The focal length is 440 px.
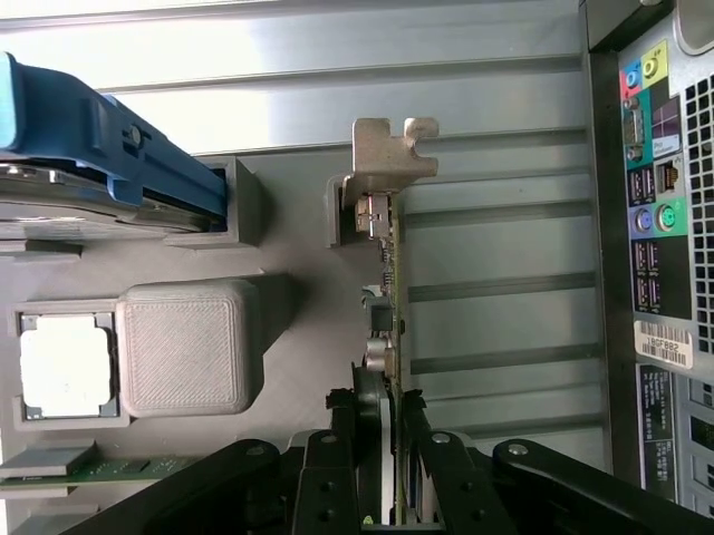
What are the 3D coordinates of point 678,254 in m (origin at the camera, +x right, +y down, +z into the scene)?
(0.143, -0.008, 0.192)

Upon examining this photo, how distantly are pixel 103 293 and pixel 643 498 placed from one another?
0.788ft

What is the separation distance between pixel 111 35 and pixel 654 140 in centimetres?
28.1

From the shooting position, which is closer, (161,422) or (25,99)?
(25,99)

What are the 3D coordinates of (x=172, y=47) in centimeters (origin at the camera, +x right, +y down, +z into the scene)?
(-9.9, -12.2, 23.5)

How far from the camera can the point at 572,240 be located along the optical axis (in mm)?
239

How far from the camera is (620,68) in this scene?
218mm

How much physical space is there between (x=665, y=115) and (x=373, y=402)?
18.0 cm

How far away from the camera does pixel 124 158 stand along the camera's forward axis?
4.01 inches

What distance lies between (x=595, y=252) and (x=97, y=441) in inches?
11.11

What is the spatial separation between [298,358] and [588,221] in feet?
0.571

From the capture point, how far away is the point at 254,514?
94 millimetres

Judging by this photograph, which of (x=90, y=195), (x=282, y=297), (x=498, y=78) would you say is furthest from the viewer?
(x=498, y=78)

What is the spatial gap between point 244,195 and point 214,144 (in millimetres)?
53

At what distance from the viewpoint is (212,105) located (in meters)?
0.236

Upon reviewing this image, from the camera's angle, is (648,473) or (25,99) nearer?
(25,99)

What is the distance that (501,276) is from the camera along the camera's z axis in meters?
0.239

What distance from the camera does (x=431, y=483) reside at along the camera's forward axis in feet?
0.286

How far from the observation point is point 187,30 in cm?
23.5

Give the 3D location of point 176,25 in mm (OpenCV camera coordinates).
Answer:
(-97, -134, 235)

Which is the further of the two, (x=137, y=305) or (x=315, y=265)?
(x=315, y=265)

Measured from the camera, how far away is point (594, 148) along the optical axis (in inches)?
8.70

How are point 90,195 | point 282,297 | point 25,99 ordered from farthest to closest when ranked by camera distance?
point 282,297 → point 90,195 → point 25,99
